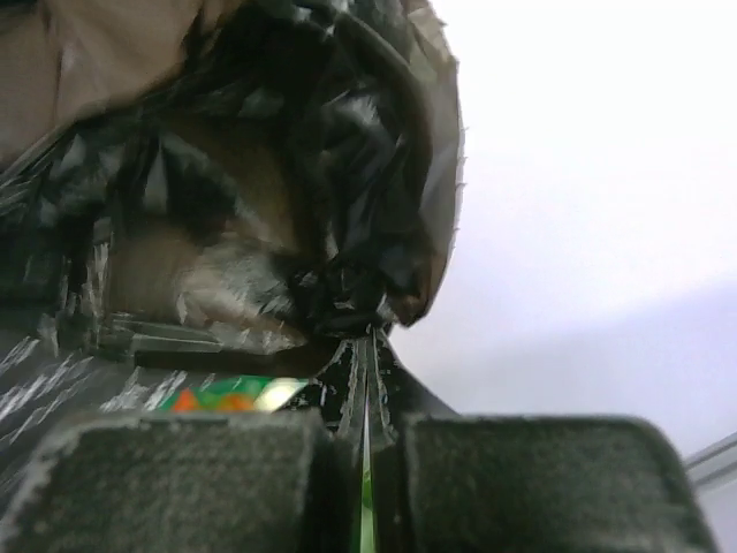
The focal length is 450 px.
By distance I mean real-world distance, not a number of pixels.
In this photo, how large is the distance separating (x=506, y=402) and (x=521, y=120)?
0.40m

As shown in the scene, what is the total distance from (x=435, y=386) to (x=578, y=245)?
303mm

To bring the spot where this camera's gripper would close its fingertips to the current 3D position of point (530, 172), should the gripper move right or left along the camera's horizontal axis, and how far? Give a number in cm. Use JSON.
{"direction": "right", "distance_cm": 18.8}

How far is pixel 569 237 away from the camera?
0.55 metres

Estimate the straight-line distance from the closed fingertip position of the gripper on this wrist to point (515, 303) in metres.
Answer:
0.49

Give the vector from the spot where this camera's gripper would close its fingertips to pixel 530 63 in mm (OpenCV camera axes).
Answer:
(174, -257, 341)

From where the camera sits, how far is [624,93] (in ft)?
1.55

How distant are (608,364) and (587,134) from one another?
29.5cm

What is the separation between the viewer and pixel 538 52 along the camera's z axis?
483 mm

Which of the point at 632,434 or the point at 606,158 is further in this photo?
the point at 606,158

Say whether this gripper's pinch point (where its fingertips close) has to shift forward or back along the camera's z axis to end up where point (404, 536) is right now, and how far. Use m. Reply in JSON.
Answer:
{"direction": "back", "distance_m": 0.092}

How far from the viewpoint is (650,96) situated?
465mm

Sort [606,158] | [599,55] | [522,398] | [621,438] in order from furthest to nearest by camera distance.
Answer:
[522,398], [606,158], [599,55], [621,438]

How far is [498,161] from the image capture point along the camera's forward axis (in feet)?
1.78

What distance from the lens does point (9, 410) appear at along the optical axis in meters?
0.60

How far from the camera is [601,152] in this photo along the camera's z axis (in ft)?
1.64

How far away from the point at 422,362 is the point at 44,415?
0.54 metres

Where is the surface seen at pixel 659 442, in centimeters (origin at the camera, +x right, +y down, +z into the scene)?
(2.2, 1.2, 3.4)

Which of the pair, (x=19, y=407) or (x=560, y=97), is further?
(x=19, y=407)

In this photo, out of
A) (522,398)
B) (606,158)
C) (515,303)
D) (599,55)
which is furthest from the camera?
(522,398)

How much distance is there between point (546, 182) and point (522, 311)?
6.80 inches

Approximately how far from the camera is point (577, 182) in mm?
520

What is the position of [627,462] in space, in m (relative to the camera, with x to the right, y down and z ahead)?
(0.019, 0.013, 0.033)

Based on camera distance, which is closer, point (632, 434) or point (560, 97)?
point (632, 434)

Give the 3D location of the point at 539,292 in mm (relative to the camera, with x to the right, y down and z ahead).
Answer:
(216, 14, 585)

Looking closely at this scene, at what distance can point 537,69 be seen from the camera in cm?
48.9

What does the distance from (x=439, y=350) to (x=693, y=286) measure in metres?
0.33
